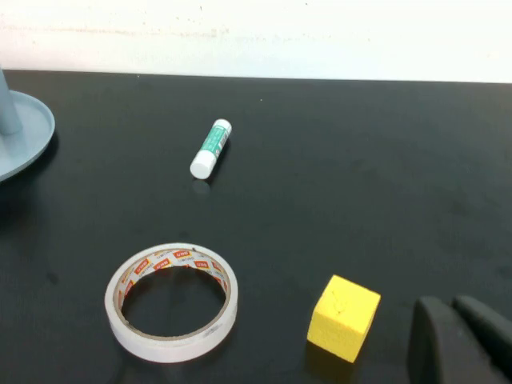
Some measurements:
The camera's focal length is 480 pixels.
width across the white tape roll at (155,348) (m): 0.10
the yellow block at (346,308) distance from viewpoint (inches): 13
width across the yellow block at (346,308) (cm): 4
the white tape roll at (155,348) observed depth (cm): 33
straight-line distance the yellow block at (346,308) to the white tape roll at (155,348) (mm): 134
